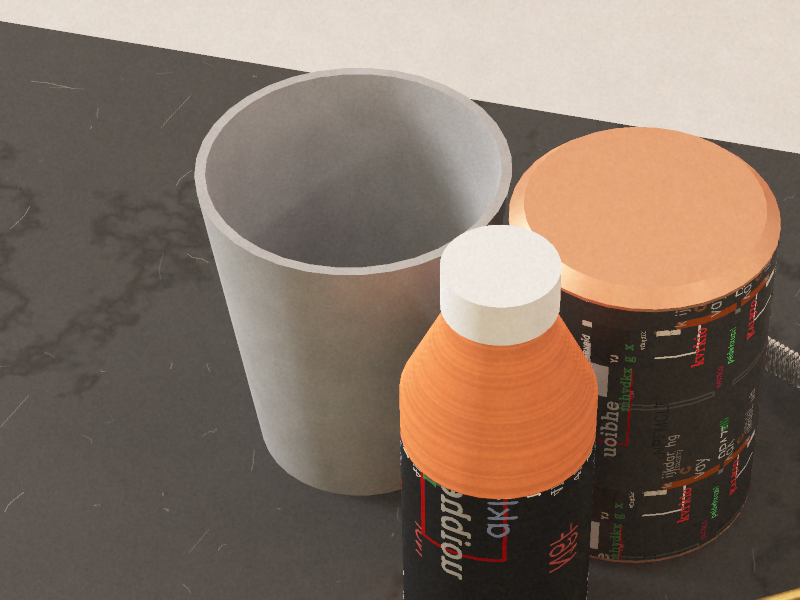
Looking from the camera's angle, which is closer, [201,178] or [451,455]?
[451,455]

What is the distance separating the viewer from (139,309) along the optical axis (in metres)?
0.816

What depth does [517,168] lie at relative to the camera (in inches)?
34.03

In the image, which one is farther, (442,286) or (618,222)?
(618,222)

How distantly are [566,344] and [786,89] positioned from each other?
1450 millimetres

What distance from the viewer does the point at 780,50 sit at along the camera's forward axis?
82.03 inches

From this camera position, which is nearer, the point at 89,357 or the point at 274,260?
the point at 274,260

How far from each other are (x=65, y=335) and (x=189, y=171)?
87 millimetres

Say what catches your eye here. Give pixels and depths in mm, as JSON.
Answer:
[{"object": "can", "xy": [662, 324], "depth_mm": 664}]

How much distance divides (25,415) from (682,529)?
208 millimetres

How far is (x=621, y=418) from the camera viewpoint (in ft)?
2.261

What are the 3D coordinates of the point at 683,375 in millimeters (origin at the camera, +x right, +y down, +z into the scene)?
(76, 20, 679)

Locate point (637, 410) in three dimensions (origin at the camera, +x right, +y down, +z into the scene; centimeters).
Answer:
(6.5, 3.0, 68.6)

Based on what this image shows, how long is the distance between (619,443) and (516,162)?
0.192 metres

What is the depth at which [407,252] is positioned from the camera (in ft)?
2.530

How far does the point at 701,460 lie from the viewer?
27.80 inches

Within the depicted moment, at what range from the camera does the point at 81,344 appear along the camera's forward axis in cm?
80.5

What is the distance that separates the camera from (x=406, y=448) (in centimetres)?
65.3
